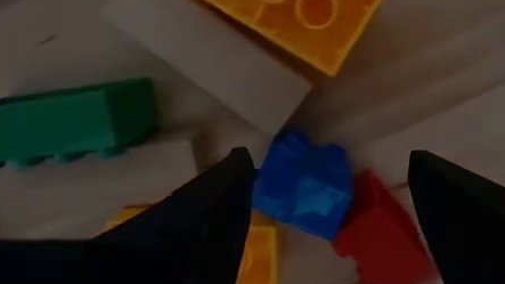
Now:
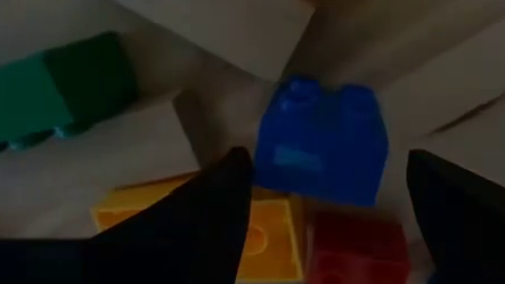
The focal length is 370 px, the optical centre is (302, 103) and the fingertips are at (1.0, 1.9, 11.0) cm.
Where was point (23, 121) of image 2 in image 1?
[70, 141]
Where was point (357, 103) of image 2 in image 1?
[334, 157]
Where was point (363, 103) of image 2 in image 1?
[339, 158]
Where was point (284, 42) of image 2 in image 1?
[286, 107]
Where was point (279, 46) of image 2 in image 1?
[282, 109]
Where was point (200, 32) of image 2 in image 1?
[223, 90]
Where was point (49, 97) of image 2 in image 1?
[101, 126]
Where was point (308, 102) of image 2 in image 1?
[298, 151]
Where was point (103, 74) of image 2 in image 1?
[139, 111]
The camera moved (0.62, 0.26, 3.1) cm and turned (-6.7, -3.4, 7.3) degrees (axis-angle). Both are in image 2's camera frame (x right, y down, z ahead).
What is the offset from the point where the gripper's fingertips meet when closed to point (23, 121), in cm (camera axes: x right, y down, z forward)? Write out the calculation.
Same point in image 1: (70, 141)
Lens distortion: small
With the camera's turn undone = (70, 141) rotated by (6.7, 3.4, -7.3) degrees = (105, 124)
Parallax in x = 105 - 23 = 82 px
Pixels from centre = 105 - 302 = -197 px
Depth = (focal length * move right - pixels from centre * move ahead) / parallax = (370 * 0.62 - (-197) * 3.1) / 82 = (229.4 - (-610.7)) / 82 = 840.1 / 82 = 10.2 cm
Right of the camera = (x - centre x) * depth / focal length = (23 - 302) * 10.2 / 370 = -7.7 cm
Down from the camera = (y - centre y) * depth / focal length = (121 - 103) * 10.2 / 370 = 0.5 cm
From the fingertips = (right, down, depth) - fingertips = (-7.7, 0.5, 10.2) - (1.0, 1.9, 11.0) = (-8.7, -1.4, -0.8) cm
Between the fingers? no
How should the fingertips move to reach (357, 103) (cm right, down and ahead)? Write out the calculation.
Same point in image 1: (334, 157)
Lens distortion: small
With the camera's turn undone = (334, 157) rotated by (6.7, 3.4, -7.3) degrees = (360, 108)
Parallax in y = 108 - 103 = 5 px, too small to triangulate
Estimated depth: about 9.8 cm
Right of the camera = (x - centre x) * depth / focal length = (357 - 302) * 9.8 / 370 = 1.5 cm
Down from the camera = (y - centre y) * depth / focal length = (103 - 103) * 9.8 / 370 = 0.0 cm
From the fingertips = (right, down, depth) - fingertips = (1.5, 0.0, 9.8) - (1.0, 1.9, 11.0) = (0.5, -1.9, -1.2) cm
Between the fingers? no
